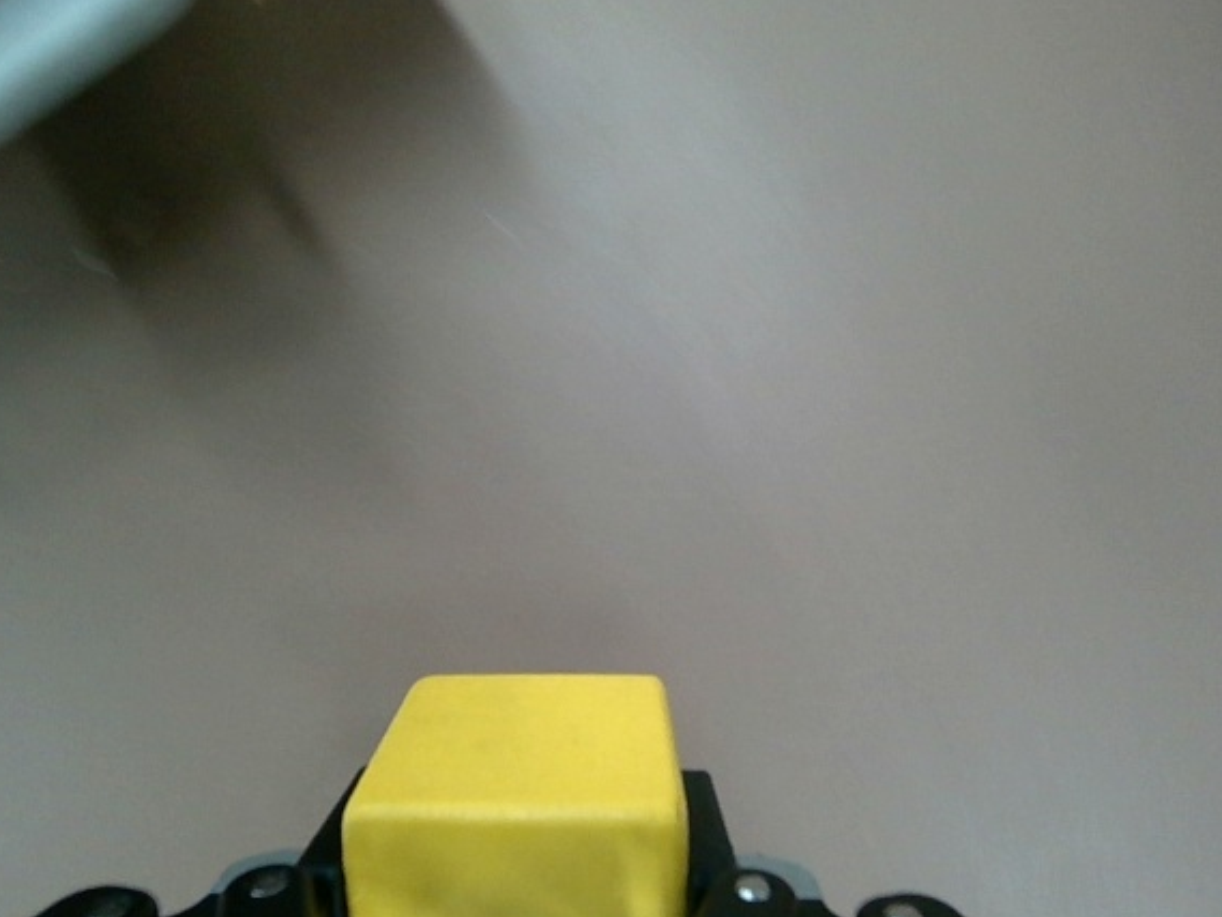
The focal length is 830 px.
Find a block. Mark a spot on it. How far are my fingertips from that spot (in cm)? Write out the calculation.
Where the fingertips would meet: at (539, 817), depth: about 16.4 cm
Block: at (518, 821), depth: about 11.7 cm
Forward = object depth - fingertip depth = 11.7 - 16.4 = -4.7 cm
Right of the fingertips: about 0.0 cm
Down from the fingertips: about -1.6 cm
Distance = sqrt(forward^2 + right^2 + down^2) = sqrt((-4.7)^2 + 0.0^2 + (-1.6)^2) = 5.0 cm
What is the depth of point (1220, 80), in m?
0.31
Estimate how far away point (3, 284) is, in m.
0.33
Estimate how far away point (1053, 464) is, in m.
0.32
